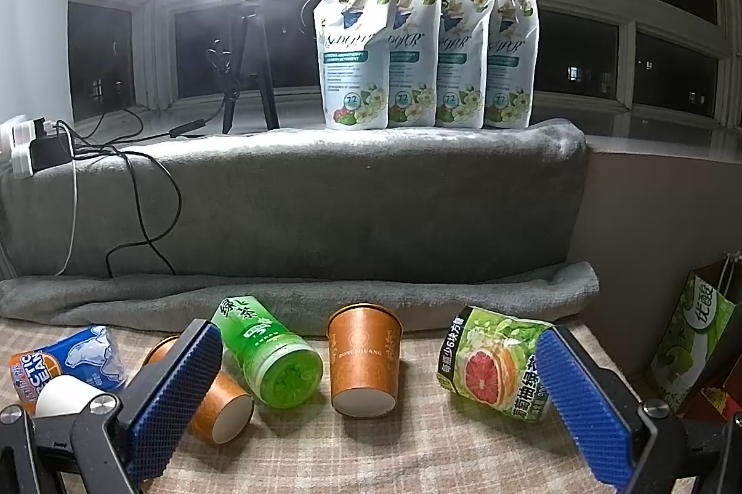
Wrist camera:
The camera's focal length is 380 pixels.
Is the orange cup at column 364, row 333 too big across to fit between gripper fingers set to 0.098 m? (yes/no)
No.
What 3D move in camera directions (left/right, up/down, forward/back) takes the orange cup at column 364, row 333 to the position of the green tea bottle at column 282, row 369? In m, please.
0.065 left, 0.024 down and 0.027 back
